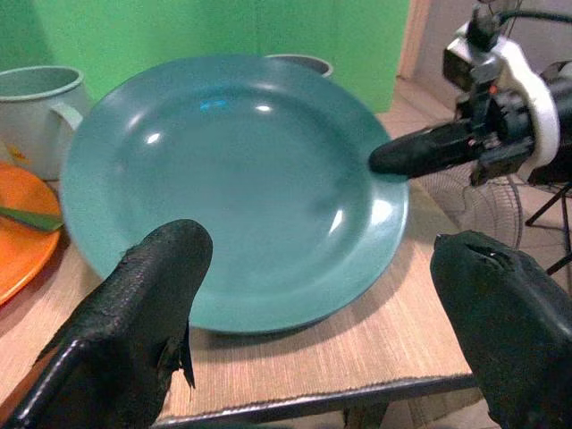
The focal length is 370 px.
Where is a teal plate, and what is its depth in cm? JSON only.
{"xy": [248, 147], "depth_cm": 28.1}
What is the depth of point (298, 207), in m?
0.262
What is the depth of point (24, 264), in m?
0.222
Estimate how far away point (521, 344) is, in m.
0.067
